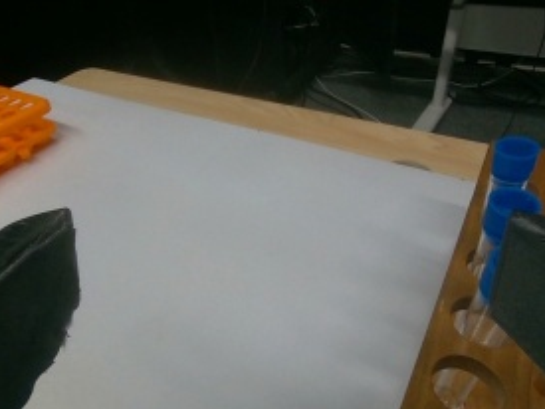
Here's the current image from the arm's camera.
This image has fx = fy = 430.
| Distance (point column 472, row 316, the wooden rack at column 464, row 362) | 17 millimeters. |
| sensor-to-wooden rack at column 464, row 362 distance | 157 millimeters. |
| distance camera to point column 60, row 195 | 388 millimeters. |
